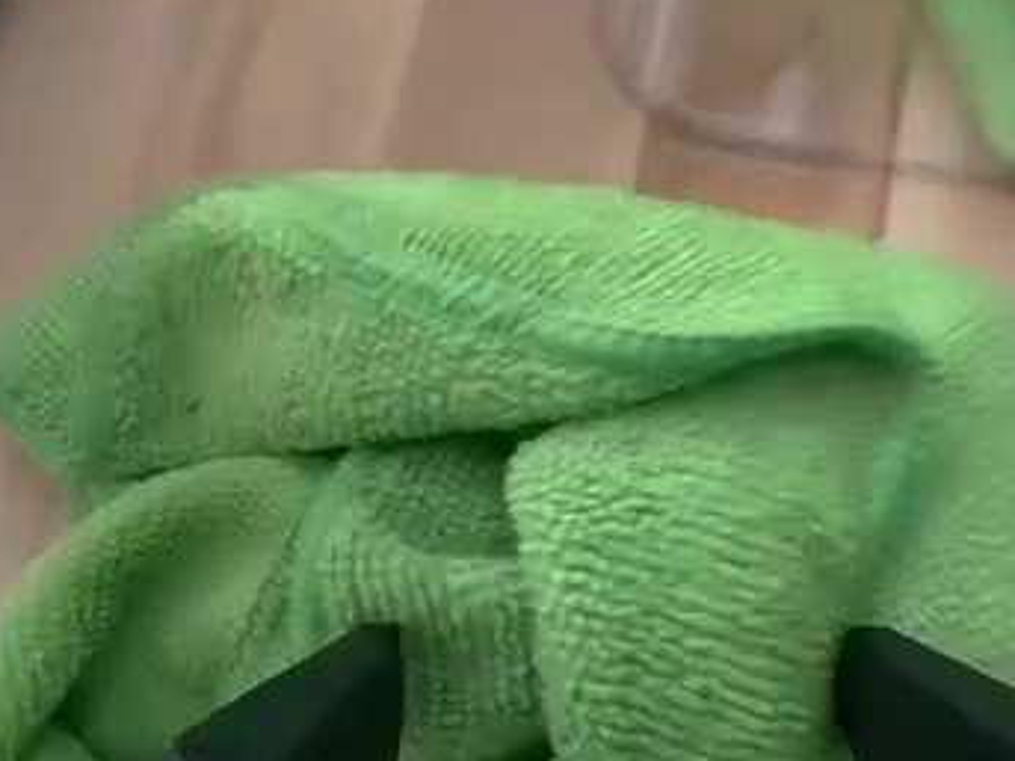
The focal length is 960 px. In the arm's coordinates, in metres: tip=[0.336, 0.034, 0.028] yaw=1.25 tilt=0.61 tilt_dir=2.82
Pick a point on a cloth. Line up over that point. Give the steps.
Cloth: at (616, 436)
Spot straight below the gripper: (636, 675)
Offset right in the image: about -0.002 m
Offset up in the image: about 0.027 m
Image right, in the arm's axes = (cos(yaw), sin(yaw)) = (cos(1.25), sin(1.25)) = (0.315, 0.949)
Image up, in the arm's axes = (-sin(yaw), cos(yaw)) = (-0.949, 0.315)
Move = offset right * image right + offset up * image up = -0.002 * (0.315, 0.949) + 0.027 * (-0.949, 0.315) = (-0.026, 0.007) m
Target = tip + move = (0.336, 0.034) + (-0.026, 0.007) = (0.310, 0.041) m
Length of the move = sqrt((-0.026)^2 + 0.007^2) = 0.027 m
Lined up to begin with (within 0.02 m)? 0.027 >= 0.02, so no
